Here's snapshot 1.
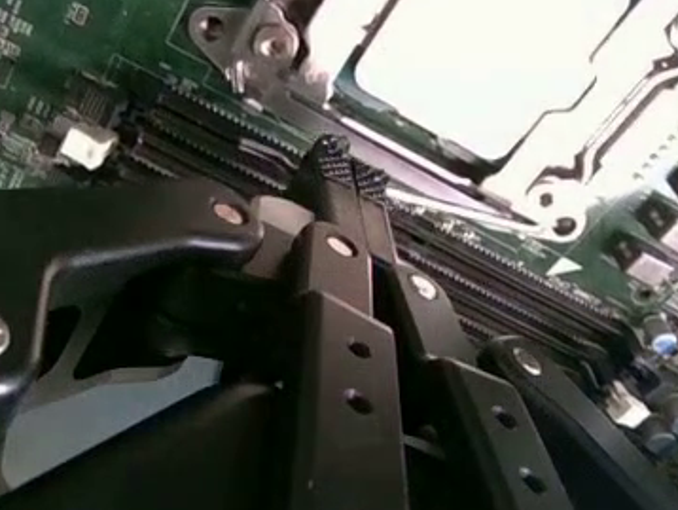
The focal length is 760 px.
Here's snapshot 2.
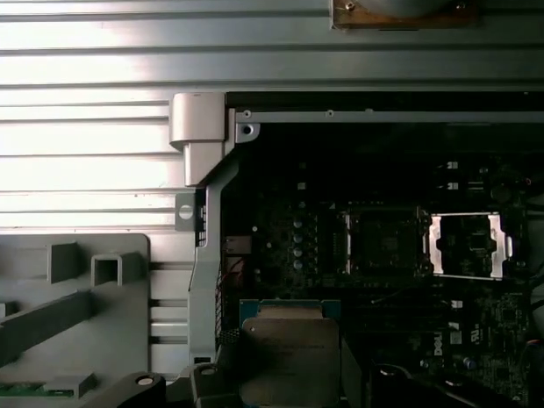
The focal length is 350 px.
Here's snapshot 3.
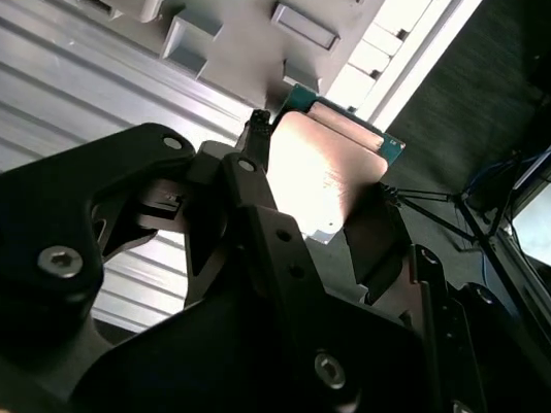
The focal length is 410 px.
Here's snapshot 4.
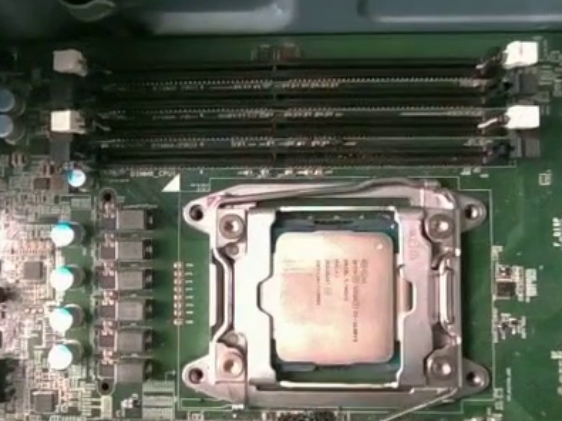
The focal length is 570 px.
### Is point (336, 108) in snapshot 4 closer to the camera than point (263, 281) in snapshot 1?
nope

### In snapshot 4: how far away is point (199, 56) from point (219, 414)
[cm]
12.5

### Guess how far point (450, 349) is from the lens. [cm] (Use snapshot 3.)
8.0

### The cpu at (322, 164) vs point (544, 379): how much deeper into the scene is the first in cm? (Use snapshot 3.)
5.4

